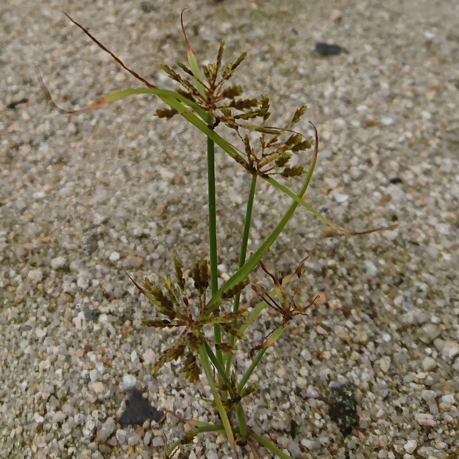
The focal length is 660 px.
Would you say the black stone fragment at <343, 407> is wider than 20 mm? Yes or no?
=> no
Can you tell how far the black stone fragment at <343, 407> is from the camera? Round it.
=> It's roughly 22 cm from the lens.
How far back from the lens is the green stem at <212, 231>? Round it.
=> 17 cm from the camera.
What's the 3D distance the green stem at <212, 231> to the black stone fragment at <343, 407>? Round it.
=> roughly 9 cm
